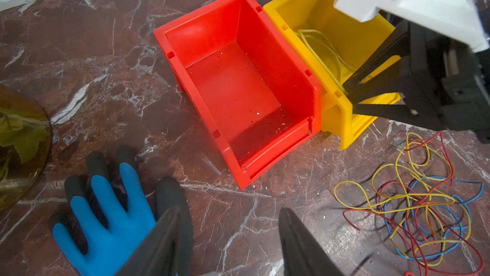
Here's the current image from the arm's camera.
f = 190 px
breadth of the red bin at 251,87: 0.119 metres
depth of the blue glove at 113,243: 0.190 metres
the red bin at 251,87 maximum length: 0.182 metres
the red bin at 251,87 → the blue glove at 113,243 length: 0.229 metres
